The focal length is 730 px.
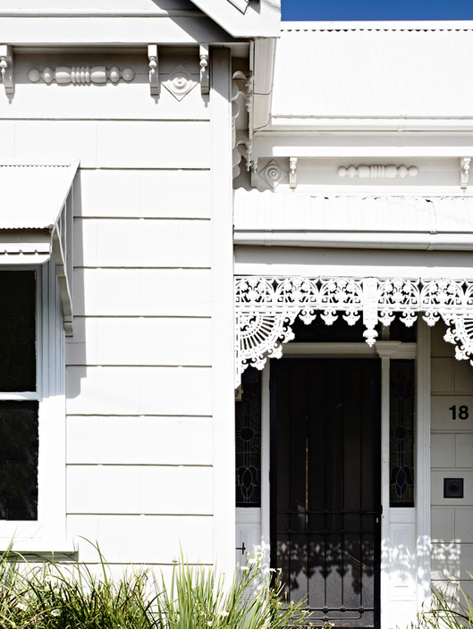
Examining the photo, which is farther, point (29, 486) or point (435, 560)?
point (435, 560)

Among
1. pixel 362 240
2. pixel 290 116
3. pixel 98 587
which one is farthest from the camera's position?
pixel 290 116

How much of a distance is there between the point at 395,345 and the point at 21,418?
3112 millimetres

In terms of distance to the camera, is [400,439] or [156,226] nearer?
[156,226]

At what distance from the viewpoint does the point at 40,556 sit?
434cm

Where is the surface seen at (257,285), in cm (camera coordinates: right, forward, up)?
(13, 462, 18)

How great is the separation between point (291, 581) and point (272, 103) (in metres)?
3.98

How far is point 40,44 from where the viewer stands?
4.45m

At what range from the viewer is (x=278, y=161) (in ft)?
20.0

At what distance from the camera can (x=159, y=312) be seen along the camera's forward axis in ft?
14.7

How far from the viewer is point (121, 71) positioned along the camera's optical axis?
4.55 metres

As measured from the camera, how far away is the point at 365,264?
184 inches

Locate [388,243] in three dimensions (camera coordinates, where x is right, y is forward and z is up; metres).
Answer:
(0.95, 4.61, 0.44)

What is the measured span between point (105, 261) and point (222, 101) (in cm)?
122

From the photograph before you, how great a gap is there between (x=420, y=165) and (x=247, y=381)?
2324 mm

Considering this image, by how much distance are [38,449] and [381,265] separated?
2.43 meters

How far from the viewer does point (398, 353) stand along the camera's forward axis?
6139 millimetres

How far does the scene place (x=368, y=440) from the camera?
6196 mm

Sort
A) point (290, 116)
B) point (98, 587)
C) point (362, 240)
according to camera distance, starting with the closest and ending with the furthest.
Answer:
point (98, 587), point (362, 240), point (290, 116)

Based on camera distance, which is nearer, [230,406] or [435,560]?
[230,406]

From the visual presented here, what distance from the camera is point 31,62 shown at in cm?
453

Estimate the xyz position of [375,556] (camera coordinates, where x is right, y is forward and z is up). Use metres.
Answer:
(1.16, 6.08, -2.02)

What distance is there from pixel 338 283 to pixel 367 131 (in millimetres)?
1944
